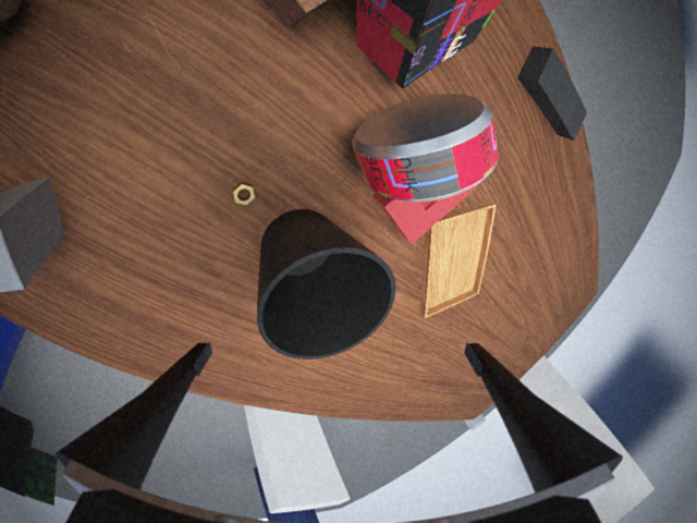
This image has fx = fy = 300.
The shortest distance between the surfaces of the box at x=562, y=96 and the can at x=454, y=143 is 3.9 inches.
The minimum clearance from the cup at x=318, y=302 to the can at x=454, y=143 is 1.2 inches.
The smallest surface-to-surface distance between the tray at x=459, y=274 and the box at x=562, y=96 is 4.5 inches.
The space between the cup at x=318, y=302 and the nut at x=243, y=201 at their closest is 0.9 inches.
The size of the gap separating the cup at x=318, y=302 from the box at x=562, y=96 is 8.2 inches.
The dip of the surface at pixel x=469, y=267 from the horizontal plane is 0°.
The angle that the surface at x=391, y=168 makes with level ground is 58°.
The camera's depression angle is 50°.
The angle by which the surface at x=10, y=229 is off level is 90°.
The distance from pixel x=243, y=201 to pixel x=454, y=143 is 5.2 inches.
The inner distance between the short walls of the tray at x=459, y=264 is 4.6 inches.
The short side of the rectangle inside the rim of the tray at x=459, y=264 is 2.9 inches.
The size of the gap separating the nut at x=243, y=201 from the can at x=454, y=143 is 2.7 inches.
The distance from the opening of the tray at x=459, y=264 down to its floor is 0.3 inches.
